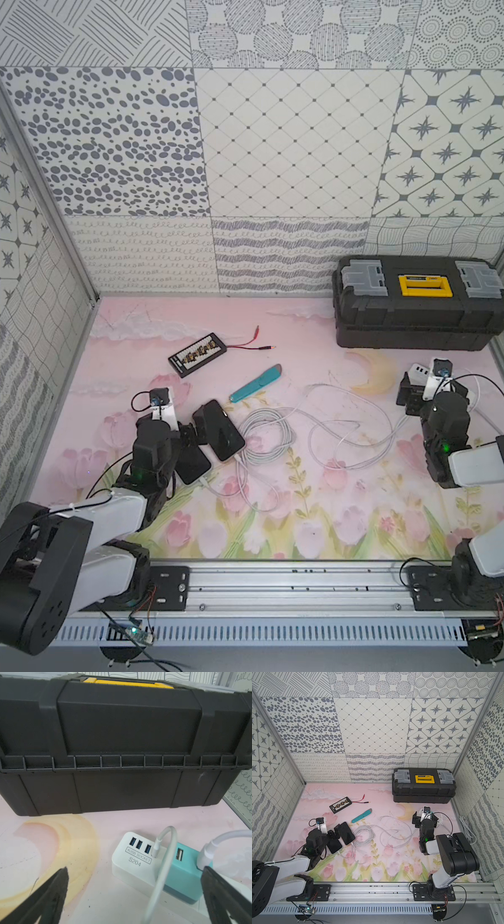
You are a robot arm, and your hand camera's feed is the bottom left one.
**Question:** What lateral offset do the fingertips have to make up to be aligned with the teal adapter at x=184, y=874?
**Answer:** Should be 4.4 centimeters right.

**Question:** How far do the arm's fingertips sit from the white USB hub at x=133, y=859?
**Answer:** 8.1 centimeters from the fingertips.

